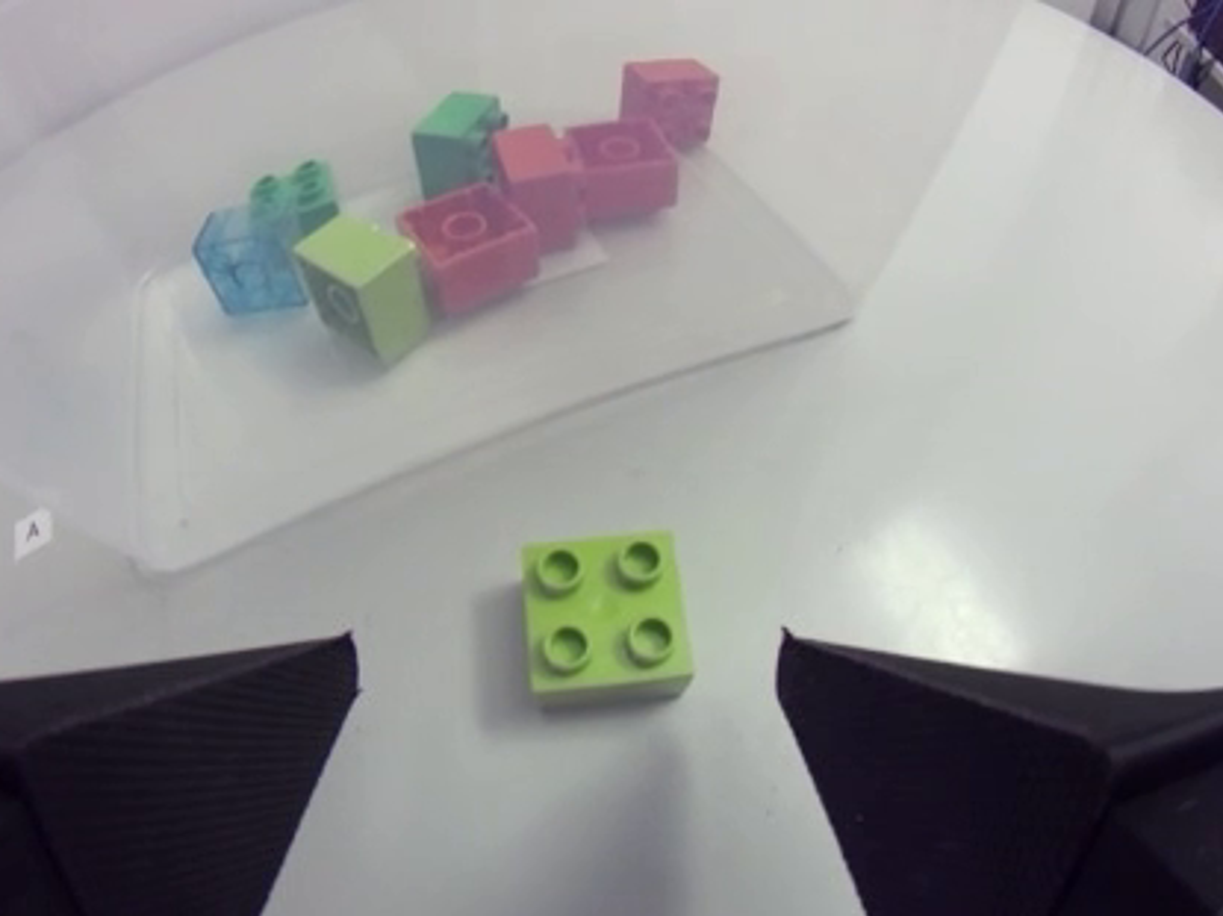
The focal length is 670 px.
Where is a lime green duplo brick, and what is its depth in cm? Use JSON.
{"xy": [605, 617], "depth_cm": 12.9}
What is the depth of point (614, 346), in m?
0.17
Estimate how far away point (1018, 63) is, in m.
0.32
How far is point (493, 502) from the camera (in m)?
0.17
